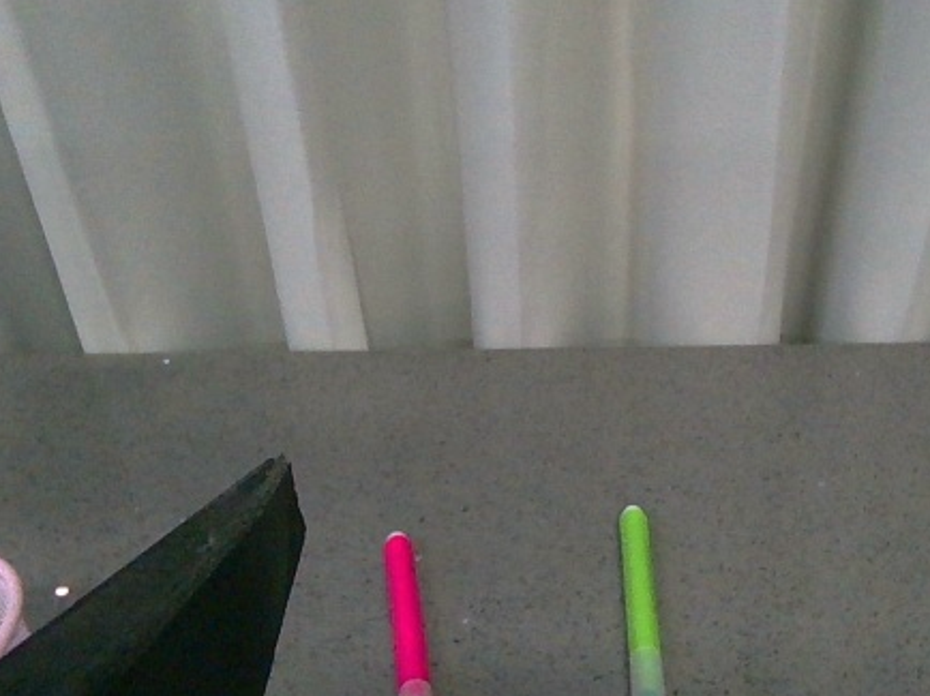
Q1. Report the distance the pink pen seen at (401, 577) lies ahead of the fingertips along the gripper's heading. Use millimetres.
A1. 232 mm more.

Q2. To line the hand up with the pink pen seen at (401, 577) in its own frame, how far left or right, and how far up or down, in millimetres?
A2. It's 94 mm left and 276 mm down in the gripper's frame.

